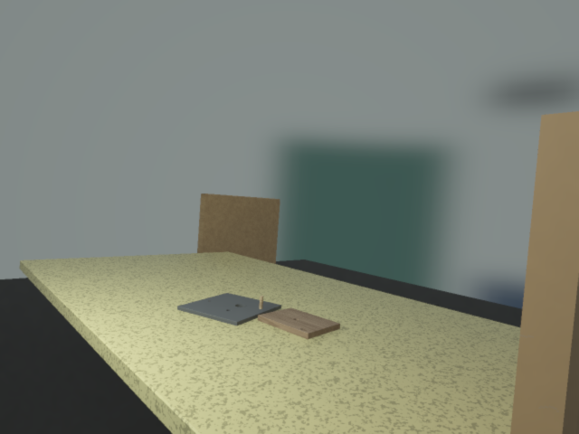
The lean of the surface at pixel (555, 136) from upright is 0 degrees.
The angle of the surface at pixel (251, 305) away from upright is 90 degrees.
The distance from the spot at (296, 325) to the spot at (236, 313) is 141 millimeters.
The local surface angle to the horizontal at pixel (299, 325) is 1 degree.
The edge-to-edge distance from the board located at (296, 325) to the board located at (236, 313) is 10 millimeters.
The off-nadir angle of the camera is 88 degrees.
